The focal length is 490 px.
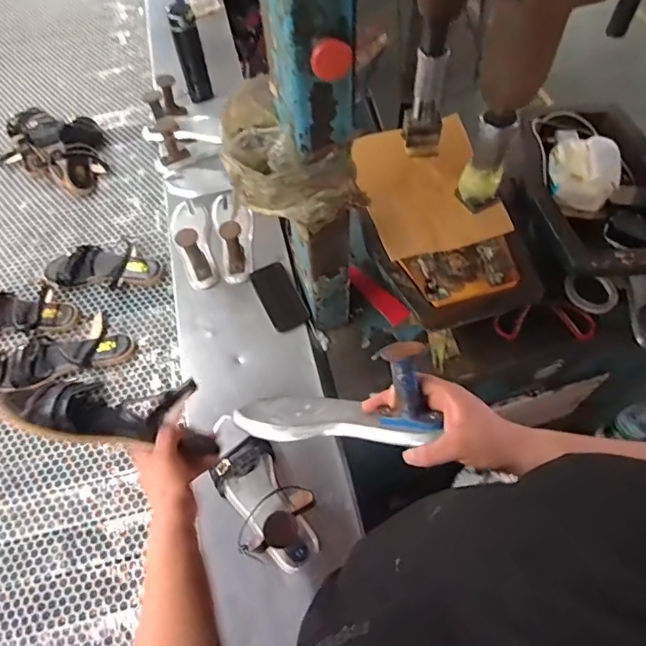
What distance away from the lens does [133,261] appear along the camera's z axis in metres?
1.056

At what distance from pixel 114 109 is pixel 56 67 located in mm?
318

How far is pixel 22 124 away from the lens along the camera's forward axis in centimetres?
125.9

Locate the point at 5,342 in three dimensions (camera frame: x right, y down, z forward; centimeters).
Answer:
(-64.1, 4.0, 99.1)

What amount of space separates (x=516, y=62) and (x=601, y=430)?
4.275 ft

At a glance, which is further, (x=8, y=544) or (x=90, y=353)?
(x=90, y=353)

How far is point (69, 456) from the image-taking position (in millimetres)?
849

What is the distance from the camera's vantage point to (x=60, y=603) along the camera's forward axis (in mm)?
738

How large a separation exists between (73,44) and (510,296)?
1.516 meters

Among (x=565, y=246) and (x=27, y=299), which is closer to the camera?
(x=565, y=246)

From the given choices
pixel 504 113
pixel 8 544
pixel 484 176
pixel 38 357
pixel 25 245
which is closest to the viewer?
pixel 504 113

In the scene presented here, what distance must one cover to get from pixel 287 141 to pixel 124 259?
612 mm

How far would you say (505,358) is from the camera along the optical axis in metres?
0.974

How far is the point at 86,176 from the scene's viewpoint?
1184mm

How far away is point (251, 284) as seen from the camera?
3.215 feet

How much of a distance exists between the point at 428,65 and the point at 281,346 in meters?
0.528

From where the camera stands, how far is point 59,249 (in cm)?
110.7

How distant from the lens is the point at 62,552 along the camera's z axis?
77.4 centimetres

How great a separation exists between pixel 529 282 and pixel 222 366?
1.905ft

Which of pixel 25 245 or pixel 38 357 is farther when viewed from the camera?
pixel 25 245

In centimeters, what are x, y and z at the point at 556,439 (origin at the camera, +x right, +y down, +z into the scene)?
(22.1, 11.0, 46.4)

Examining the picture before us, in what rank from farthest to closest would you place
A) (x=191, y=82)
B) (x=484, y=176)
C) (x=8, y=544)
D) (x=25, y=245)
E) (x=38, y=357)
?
(x=191, y=82)
(x=25, y=245)
(x=38, y=357)
(x=8, y=544)
(x=484, y=176)

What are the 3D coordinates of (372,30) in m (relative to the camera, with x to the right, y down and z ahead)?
(0.185, -1.092, 1.833)
